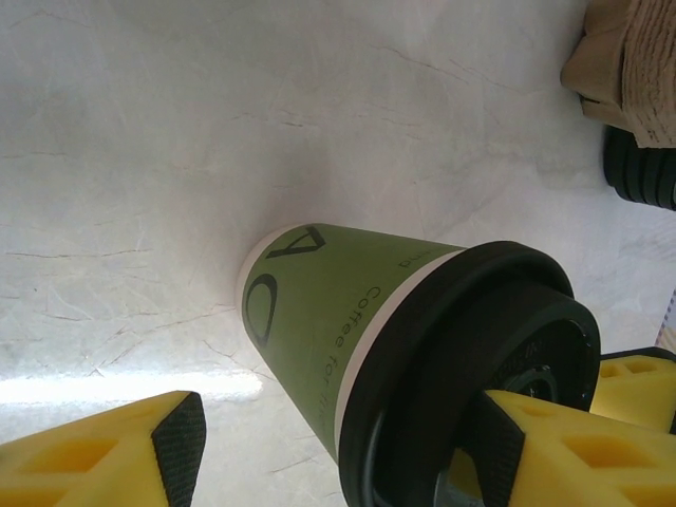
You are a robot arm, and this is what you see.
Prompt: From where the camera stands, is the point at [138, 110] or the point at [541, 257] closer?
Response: the point at [541, 257]

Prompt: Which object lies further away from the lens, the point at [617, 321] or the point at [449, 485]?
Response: the point at [617, 321]

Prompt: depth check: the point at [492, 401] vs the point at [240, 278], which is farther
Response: the point at [240, 278]

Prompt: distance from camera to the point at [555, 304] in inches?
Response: 3.8 inches

